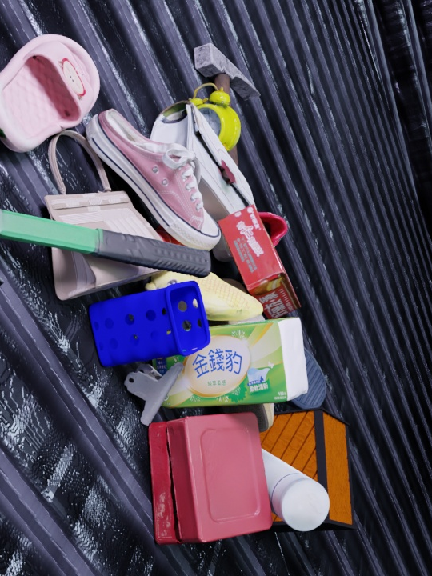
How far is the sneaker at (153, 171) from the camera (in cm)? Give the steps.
Opposite edges: (99, 112), (218, 243)
True size across the view ~ 23.1 cm
Apparent size = sqrt((218 - 99)**2 + (243 - 112)**2) = 177 px
Focal length ~ 730 px
Distance = focal length * true size / apparent size = 730 * 23.1 / 177 = 95.3 cm
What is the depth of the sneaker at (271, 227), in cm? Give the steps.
Opposite edges: (212, 251), (288, 226)
True size across the view ~ 14.1 cm
Apparent size = sqrt((288 - 212)**2 + (251 - 226)**2) = 80 px
Distance = focal length * true size / apparent size = 730 * 14.1 / 80 = 128.7 cm
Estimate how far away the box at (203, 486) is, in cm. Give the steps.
Opposite edges: (210, 415), (210, 542)
True size across the view ~ 16.3 cm
Apparent size = 542 - 415 = 127 px
Distance = focal length * true size / apparent size = 730 * 16.3 / 127 = 93.7 cm
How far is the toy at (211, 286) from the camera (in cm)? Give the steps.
Opposite edges: (162, 271), (262, 319)
True size across the view ~ 14.9 cm
Apparent size = sqrt((262 - 162)**2 + (319 - 271)**2) = 111 px
Distance = focal length * true size / apparent size = 730 * 14.9 / 111 = 98.0 cm
